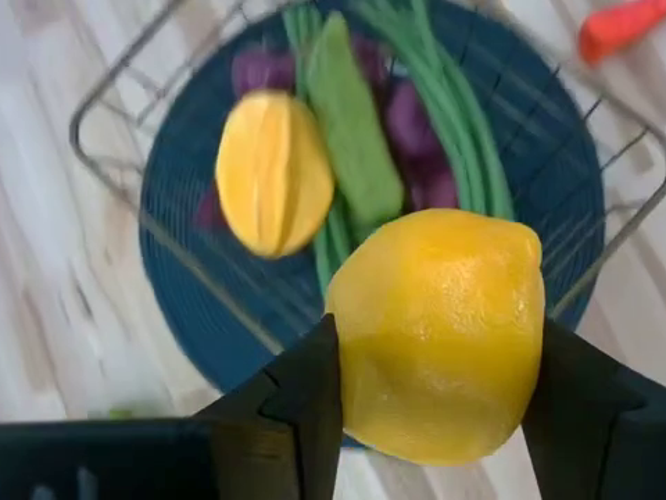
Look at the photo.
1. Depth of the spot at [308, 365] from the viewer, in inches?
Looks like 3.0 in.
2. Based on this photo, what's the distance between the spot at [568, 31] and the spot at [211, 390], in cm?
Around 41.6 cm.
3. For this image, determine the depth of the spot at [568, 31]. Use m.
Estimated at 0.346 m.
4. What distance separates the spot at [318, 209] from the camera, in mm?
It's about 288 mm away.
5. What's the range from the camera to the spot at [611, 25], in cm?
Estimated at 31.1 cm.
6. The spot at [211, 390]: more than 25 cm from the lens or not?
yes
